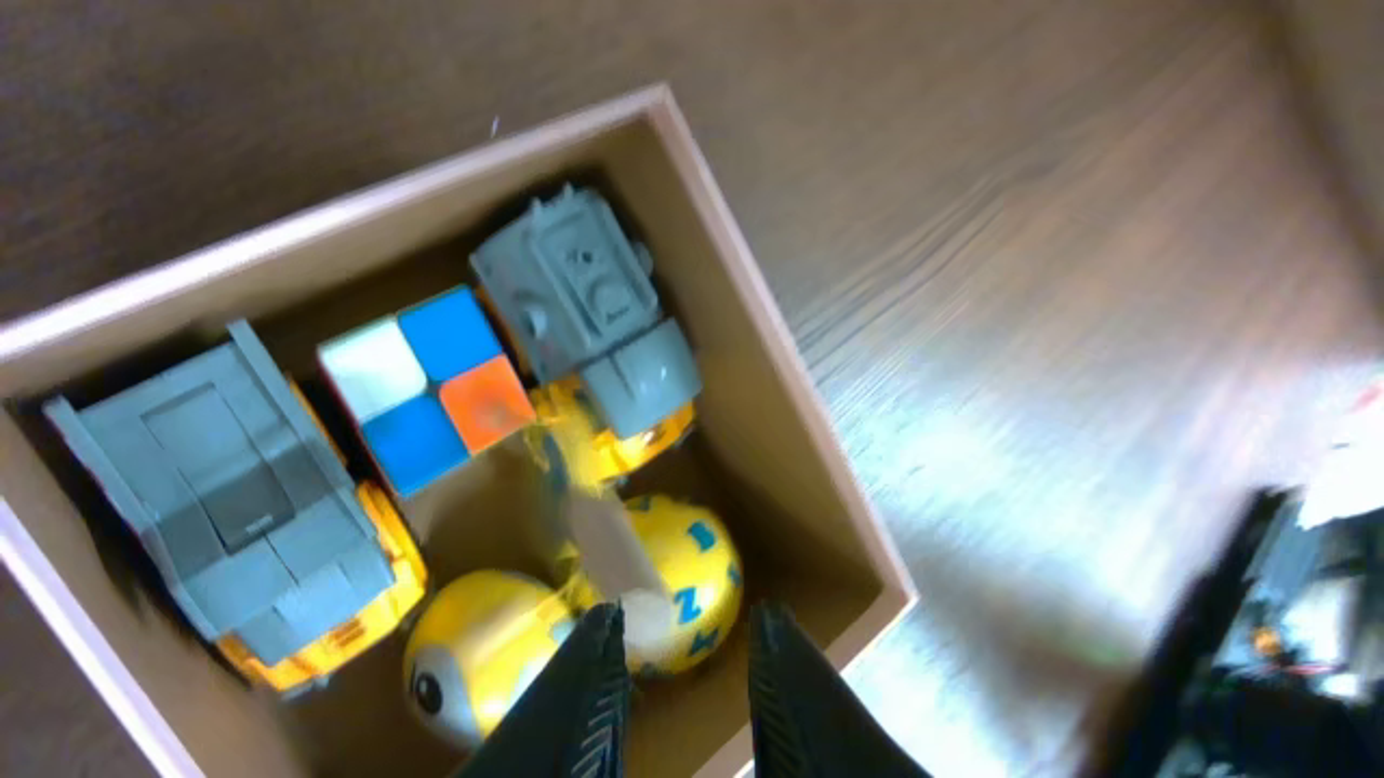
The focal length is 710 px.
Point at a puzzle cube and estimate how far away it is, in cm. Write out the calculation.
Location: (420, 370)
Endpoints: (358, 424), (500, 346)
Size in pixels = sqrt((500 - 358)^2 + (424 - 346)^2) = 162 px
True size: about 4.9 cm
Distance from the camera = focal length * true size / size in pixels = 710 * 4.9 / 162 = 21.5 cm
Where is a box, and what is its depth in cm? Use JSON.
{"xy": [156, 323], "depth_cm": 16.7}
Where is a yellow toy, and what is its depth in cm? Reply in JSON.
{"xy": [491, 629], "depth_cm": 22.0}
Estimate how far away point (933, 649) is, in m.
0.369
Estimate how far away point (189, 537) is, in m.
0.171
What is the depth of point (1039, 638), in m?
0.406
